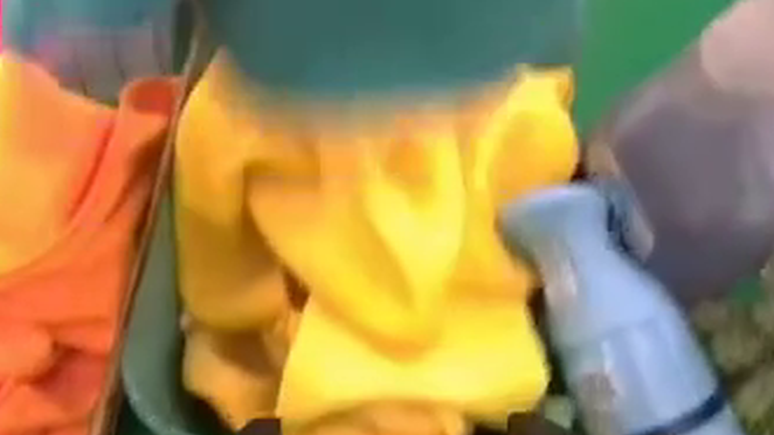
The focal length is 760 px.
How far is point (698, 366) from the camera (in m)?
0.329
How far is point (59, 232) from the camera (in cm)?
31.4
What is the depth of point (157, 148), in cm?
35.2
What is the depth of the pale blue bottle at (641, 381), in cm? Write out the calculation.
Actual size ≈ 6.0 cm
Endpoints: (577, 413), (703, 352)
Apparent size = √((703 - 577)² + (413 - 352)²) = 140 px
Distance = focal length · actual size / apparent size = 760 · 6.0 / 140 = 32.6 cm
